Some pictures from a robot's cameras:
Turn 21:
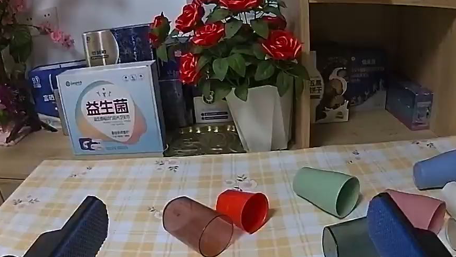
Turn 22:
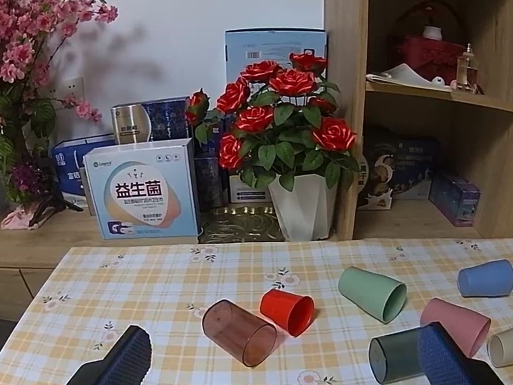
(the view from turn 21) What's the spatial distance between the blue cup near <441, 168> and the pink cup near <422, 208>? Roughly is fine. Approximately 17 cm
